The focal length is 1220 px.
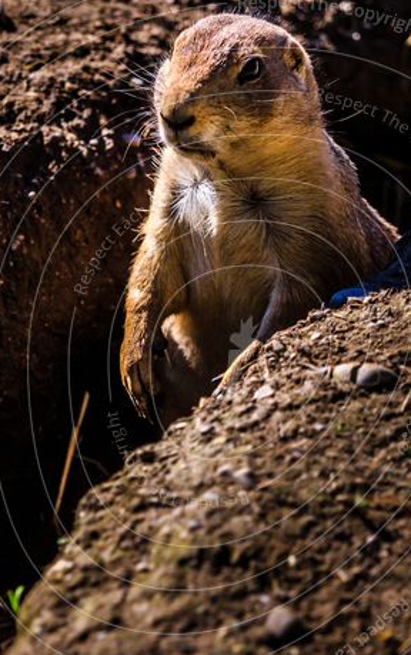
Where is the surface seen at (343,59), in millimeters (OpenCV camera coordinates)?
(702, -1363, 6257)

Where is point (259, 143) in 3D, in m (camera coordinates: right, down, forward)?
(0.20, -0.69, 4.58)

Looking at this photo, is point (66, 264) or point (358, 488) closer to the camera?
point (358, 488)

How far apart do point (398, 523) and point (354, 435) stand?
353mm

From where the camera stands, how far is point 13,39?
226 inches

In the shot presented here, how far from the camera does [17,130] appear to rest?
5312 millimetres

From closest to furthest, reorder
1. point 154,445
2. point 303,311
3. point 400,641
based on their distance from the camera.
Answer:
point 400,641 < point 154,445 < point 303,311

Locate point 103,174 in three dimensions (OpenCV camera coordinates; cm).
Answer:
(-45, -67, 539)

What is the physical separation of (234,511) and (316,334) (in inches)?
35.5

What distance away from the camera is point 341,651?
306 centimetres

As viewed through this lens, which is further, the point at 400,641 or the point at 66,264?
the point at 66,264

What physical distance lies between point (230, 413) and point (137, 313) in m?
1.15

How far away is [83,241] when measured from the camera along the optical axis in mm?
5363

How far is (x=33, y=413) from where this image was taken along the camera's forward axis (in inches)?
210

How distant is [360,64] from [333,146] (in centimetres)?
136

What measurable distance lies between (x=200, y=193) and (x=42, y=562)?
162 centimetres

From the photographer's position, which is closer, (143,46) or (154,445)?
(154,445)

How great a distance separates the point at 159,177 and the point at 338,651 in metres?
2.44

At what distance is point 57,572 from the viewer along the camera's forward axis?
11.1 ft

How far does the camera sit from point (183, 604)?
3.17 metres

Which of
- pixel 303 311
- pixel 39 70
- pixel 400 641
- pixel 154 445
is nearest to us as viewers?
pixel 400 641

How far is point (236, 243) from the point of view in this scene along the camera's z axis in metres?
4.79

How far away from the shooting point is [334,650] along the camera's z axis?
120 inches
